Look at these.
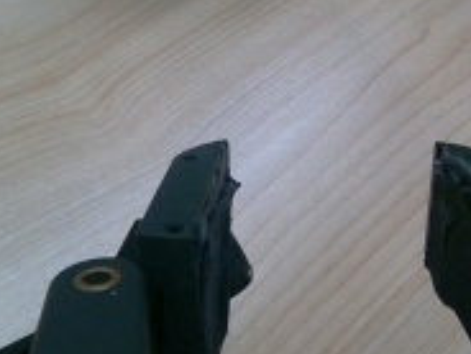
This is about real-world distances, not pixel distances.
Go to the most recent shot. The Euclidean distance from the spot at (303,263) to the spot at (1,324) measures 9 centimeters.
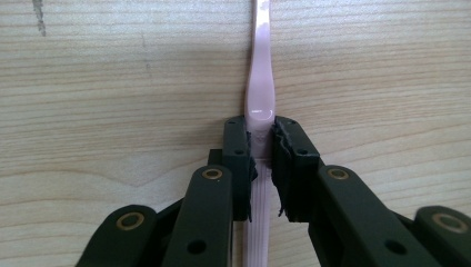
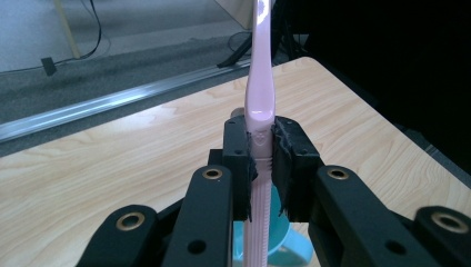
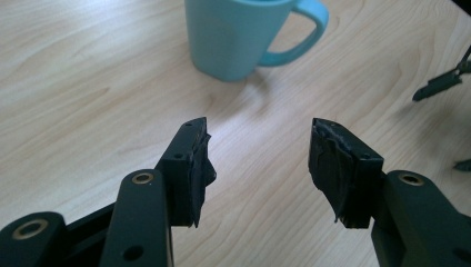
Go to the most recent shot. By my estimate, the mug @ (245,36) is 18 centimeters from the camera.
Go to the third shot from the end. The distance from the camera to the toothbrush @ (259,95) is 9 centimeters.
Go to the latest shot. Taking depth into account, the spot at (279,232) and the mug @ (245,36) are 16 centimeters apart.
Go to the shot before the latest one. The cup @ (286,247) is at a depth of 20 centimeters.
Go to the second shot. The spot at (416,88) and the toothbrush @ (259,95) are 8 centimeters apart.
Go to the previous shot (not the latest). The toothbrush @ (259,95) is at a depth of 10 centimeters.
